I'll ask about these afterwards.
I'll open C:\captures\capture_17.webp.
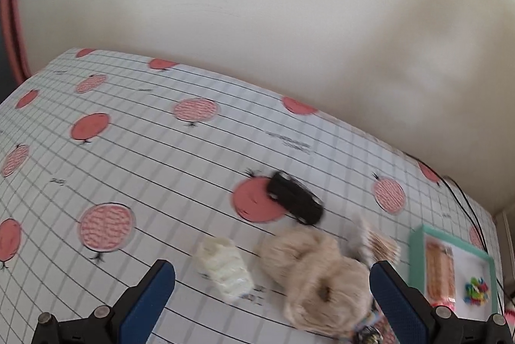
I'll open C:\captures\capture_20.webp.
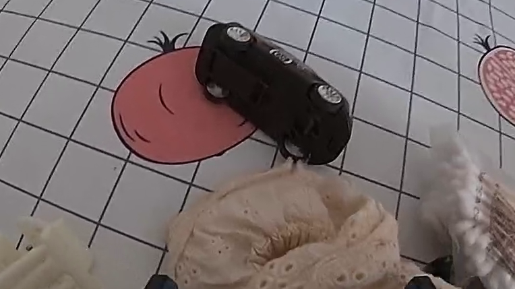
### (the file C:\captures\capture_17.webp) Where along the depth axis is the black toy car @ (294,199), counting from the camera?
Approximately 25.1 cm.

